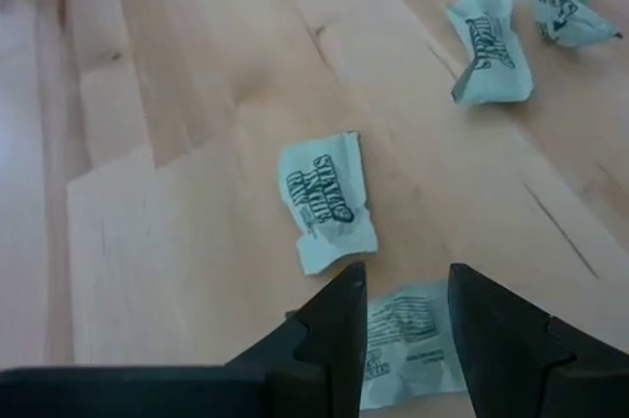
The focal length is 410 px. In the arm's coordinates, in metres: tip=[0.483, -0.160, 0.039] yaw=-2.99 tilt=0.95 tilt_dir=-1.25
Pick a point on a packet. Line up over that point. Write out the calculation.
Packet: at (405, 345)
Where the gripper would land: (416, 298)
Gap right in the picture ~ -0.004 m
Gap up in the picture ~ -0.013 m
Picture right, in the arm's axes = (cos(yaw), sin(yaw)) = (cos(-2.99), sin(-2.99)) = (-0.989, -0.151)
Picture up, in the arm's axes = (-sin(yaw), cos(yaw)) = (0.151, -0.989)
Move = gap right * picture right + gap up * picture up = -0.004 * (-0.989, -0.151) + (-0.013) * (0.151, -0.989) = (0.002, 0.013) m
Target = tip + move = (0.483, -0.160) + (0.002, 0.013) = (0.485, -0.147) m
Length of the move = sqrt(0.002**2 + 0.013**2) = 0.013 m
Lined up before moving (within 0.02 m)? 0.013 < 0.02, so yes
